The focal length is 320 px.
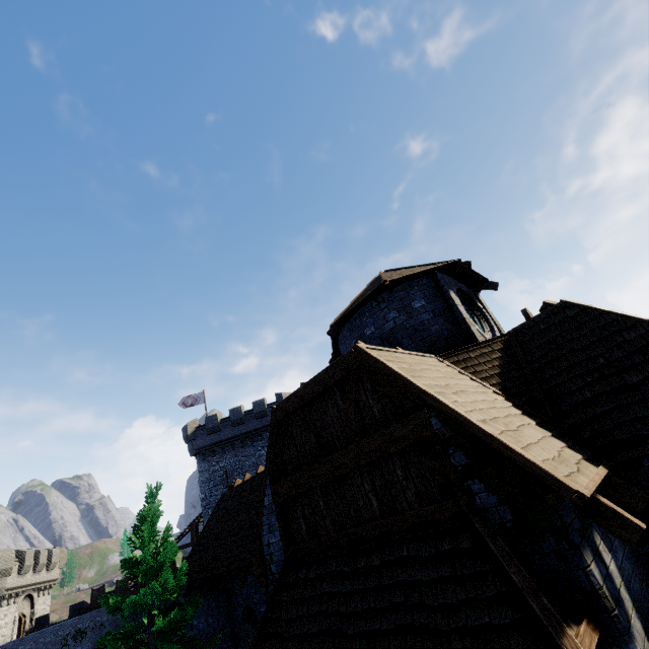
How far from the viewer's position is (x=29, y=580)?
1232 inches

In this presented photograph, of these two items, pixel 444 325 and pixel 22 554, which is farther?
pixel 22 554

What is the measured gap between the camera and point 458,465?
456 cm

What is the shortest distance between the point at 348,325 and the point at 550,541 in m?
7.94

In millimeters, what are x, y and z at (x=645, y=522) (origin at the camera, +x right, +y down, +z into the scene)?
(5220, 3224, 5277)

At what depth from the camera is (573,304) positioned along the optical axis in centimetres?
749

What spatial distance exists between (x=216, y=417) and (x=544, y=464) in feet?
111

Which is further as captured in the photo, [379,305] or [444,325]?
[379,305]

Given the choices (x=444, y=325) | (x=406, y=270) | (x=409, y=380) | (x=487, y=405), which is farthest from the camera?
(x=406, y=270)

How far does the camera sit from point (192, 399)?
3700 centimetres

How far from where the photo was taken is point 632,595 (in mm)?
3771

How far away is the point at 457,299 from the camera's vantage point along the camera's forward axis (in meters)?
9.78

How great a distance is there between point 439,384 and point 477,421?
4.57 feet

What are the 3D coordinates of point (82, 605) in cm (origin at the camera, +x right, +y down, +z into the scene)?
(-2366, 2753, 3175)

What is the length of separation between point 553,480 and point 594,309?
500 cm

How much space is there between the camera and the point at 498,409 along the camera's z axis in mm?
5887

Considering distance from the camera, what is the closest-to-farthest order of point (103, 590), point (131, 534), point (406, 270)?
point (406, 270) → point (131, 534) → point (103, 590)

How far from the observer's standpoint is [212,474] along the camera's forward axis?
32000mm

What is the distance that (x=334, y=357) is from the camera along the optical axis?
1312cm

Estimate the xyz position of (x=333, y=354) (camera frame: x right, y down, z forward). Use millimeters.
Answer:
(350, 1216, 13188)

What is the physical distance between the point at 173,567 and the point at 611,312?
41.2 m

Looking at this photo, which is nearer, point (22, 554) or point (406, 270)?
point (406, 270)

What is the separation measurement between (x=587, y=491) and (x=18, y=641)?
4464 centimetres
